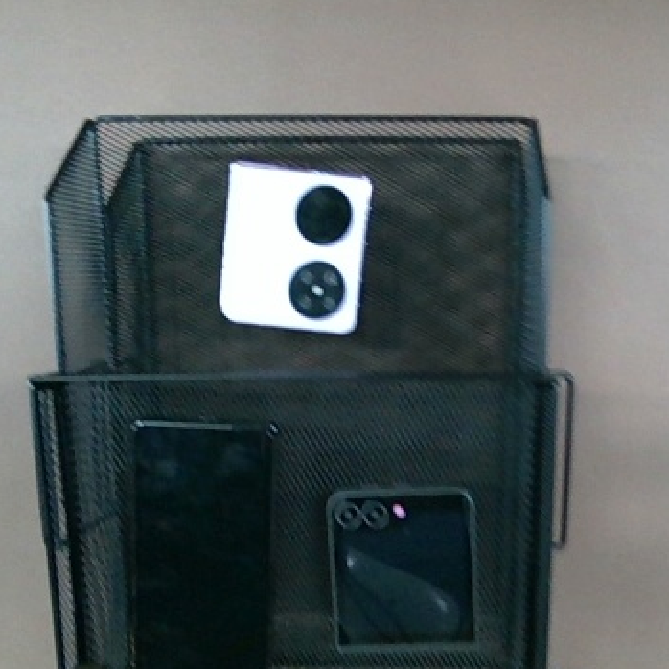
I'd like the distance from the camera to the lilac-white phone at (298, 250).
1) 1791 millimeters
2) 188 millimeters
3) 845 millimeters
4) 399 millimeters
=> 4)
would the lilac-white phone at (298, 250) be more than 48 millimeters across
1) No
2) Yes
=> 2)
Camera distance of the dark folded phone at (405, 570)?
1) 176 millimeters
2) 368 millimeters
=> 2)
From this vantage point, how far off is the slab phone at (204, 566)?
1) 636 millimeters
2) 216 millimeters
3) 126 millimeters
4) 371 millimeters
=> 4)
